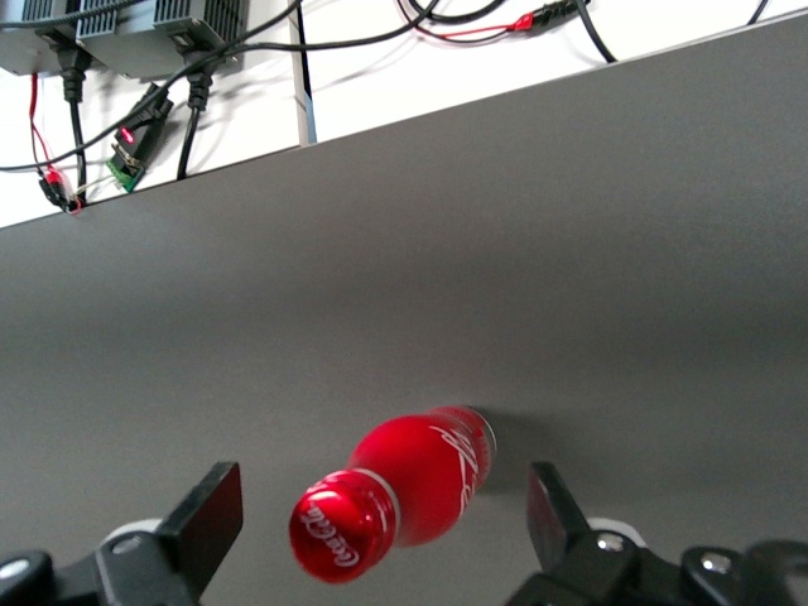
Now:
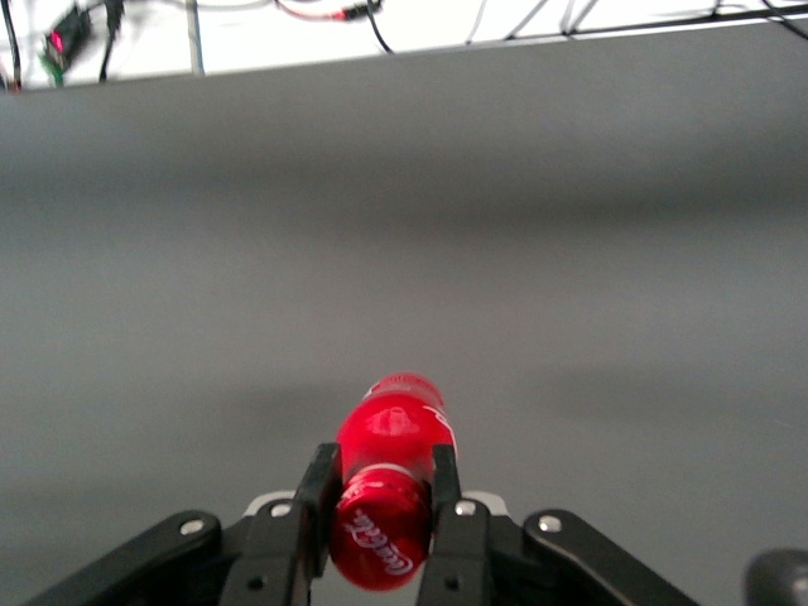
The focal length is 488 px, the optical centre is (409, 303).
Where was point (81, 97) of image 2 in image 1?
[153, 201]
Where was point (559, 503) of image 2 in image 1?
out of view
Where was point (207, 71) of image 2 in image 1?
[320, 141]
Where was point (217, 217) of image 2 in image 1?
[342, 359]
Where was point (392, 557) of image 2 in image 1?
moved
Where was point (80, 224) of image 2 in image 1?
[140, 384]
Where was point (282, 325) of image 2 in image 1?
[466, 551]
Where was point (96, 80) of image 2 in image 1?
[174, 179]
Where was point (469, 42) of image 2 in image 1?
[754, 20]
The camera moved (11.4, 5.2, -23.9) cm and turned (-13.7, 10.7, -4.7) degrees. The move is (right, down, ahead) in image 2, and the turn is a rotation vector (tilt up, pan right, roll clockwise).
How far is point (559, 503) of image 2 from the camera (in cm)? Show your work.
Same point in image 1: out of view, so can't triangulate
Estimated depth ~ 54.6 cm
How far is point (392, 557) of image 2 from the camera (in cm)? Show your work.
Same point in image 1: it moved, so can't triangulate
Estimated depth ~ 12.5 cm
